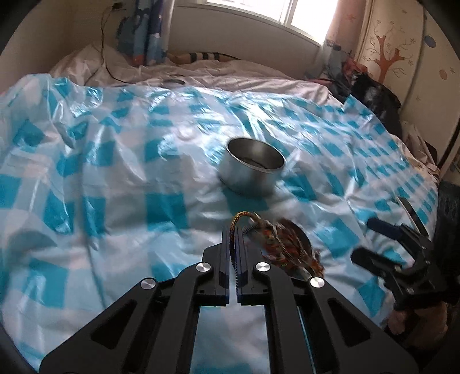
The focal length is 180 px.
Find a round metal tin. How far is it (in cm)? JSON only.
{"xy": [250, 173], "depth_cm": 23.3}
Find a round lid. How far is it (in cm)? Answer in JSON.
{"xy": [173, 83], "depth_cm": 58.9}
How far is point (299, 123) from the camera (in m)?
0.512
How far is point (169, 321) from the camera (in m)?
0.045
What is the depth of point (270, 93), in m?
0.657
